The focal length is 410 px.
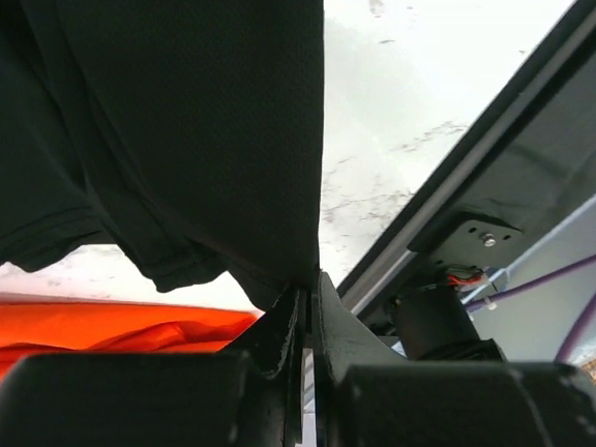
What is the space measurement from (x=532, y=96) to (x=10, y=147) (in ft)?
0.899

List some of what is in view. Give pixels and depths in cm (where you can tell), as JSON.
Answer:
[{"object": "black cloth", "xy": [205, 133]}, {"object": "orange cloth", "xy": [101, 331], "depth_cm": 29.3}]

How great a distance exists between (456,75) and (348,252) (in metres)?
0.149

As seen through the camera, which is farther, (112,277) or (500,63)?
(112,277)

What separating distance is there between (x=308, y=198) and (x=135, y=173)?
0.314 ft

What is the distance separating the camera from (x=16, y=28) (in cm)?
16.1

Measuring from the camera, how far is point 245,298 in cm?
32.7

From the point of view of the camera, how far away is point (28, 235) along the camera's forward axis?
0.727ft

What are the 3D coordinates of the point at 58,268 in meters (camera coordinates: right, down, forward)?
(-0.151, 0.029, 0.260)

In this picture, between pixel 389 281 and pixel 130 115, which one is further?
pixel 389 281

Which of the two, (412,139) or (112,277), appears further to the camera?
(112,277)

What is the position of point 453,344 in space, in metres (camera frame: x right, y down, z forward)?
(0.119, 0.092, 0.304)

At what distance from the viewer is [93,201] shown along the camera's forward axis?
204 millimetres

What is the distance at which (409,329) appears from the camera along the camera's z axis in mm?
327

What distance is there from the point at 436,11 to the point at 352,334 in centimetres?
16.1

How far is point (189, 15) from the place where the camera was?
141mm

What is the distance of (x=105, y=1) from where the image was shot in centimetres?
14.5

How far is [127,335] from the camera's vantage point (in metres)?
0.308
